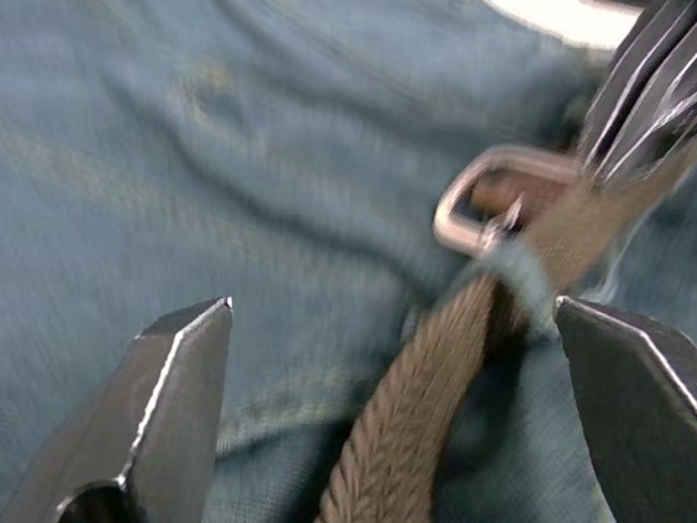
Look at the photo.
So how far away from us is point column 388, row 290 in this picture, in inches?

6.1 inches

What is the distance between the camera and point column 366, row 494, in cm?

8.3 centimetres

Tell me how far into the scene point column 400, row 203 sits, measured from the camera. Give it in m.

0.187 metres

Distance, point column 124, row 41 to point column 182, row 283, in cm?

13.5 centimetres

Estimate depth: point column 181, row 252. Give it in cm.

15.7 centimetres

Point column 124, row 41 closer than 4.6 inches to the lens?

Nope

